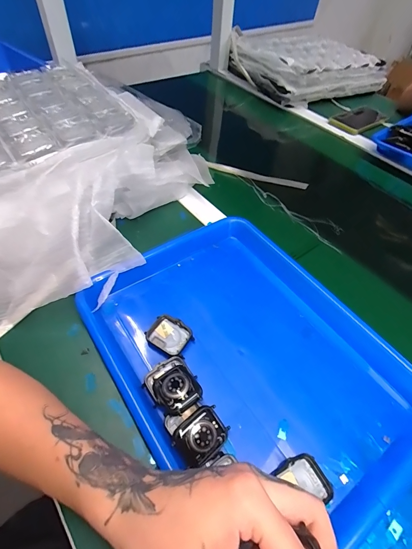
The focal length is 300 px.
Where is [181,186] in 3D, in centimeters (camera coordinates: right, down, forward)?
(-3.9, -14.1, 47.9)

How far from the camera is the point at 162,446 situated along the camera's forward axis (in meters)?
0.257

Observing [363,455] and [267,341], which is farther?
[267,341]

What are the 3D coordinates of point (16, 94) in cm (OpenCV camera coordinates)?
(-28.4, -26.9, 44.8)

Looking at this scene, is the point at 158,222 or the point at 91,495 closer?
the point at 91,495

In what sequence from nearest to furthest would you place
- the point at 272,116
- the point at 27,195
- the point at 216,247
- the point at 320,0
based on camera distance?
1. the point at 27,195
2. the point at 216,247
3. the point at 272,116
4. the point at 320,0

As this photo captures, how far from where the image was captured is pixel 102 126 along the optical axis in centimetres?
40.0

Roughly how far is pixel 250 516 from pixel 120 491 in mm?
79

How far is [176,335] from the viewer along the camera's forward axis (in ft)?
1.093

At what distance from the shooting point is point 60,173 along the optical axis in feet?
1.156

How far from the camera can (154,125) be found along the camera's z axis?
414 mm

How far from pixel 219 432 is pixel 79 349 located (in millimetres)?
170

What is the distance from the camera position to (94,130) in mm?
398

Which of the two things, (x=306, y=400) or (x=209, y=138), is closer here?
(x=306, y=400)

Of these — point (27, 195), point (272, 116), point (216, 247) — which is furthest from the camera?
point (272, 116)

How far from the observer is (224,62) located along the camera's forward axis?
2.655 ft

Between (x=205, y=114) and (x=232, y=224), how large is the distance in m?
0.671

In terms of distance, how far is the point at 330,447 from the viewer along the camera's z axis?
0.276 meters

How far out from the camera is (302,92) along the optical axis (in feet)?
2.295

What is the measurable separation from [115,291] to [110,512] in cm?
22.9

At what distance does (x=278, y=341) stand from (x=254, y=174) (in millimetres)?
321

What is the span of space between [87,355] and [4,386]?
90 millimetres

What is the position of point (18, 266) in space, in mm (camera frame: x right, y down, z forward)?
(-213, -10, 339)
